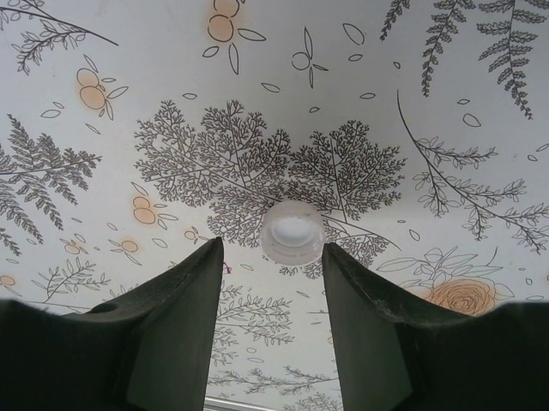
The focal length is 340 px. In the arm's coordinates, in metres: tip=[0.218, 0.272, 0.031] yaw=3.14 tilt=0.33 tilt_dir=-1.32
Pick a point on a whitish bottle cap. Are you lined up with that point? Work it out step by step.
Whitish bottle cap: at (292, 231)
Spot straight below the gripper: (275, 226)
Error right in the picture ≈ 0.009 m
Error up in the picture ≈ -0.003 m
Picture right, in the arm's axes = (cos(yaw), sin(yaw)) = (cos(3.14), sin(3.14)) = (-1.000, 0.002)
Picture up, in the arm's axes = (-sin(yaw), cos(yaw)) = (-0.002, -1.000)
Move = error right × picture right + error up × picture up = 0.009 × (-1.000, 0.002) + (-0.003) × (-0.002, -1.000) = (-0.009, 0.003) m
Goal = tip + move = (0.218, 0.272) + (-0.009, 0.003) = (0.209, 0.275) m
Distance to move = √((-0.009)² + 0.003²) = 0.009 m
Lined up (within 0.02 m)? 0.009 < 0.02, so yes
